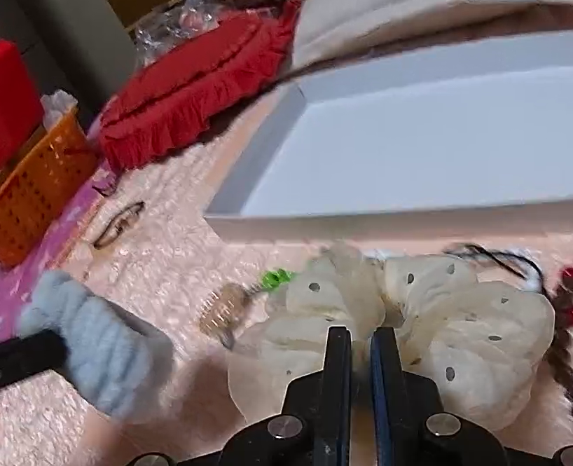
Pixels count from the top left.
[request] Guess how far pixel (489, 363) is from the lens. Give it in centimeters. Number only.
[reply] 11.3
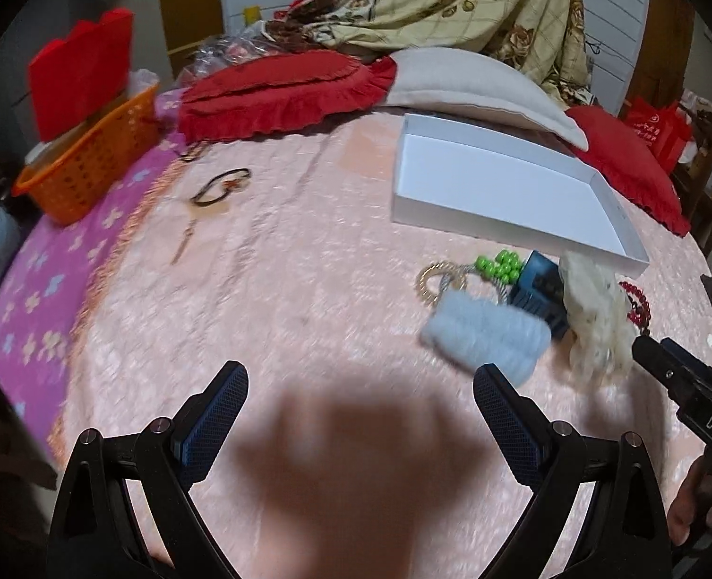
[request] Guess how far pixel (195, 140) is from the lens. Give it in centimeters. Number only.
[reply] 38.0
